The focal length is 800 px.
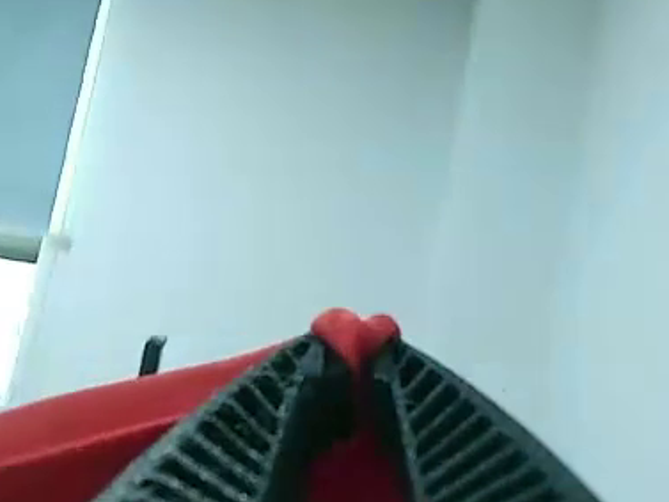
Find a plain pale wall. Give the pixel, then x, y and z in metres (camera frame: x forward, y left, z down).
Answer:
(354, 121), at (2.091, -0.051, -0.335)

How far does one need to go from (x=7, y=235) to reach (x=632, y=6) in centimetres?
161.2

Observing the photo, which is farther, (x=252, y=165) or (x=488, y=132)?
(x=252, y=165)

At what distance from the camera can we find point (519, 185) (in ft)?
5.670

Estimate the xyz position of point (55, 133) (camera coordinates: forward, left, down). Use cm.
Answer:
(219.0, 73.5, -30.9)

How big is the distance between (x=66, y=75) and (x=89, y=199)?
35.7 centimetres

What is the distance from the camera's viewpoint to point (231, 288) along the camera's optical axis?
2.037m

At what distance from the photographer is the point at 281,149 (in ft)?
6.890

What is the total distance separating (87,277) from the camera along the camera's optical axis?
209.2 cm

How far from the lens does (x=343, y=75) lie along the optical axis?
2121mm

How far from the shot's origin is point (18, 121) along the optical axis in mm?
2212

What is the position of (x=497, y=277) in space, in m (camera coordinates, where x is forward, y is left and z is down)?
(1.687, -0.346, 0.056)

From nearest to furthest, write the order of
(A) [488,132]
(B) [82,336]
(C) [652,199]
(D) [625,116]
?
(C) [652,199] → (D) [625,116] → (A) [488,132] → (B) [82,336]

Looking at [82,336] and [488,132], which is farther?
[82,336]

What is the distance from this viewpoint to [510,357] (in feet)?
5.379

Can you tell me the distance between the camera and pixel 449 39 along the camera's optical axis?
6.895 feet

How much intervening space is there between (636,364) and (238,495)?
130.6 centimetres

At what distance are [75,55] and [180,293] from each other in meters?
0.725
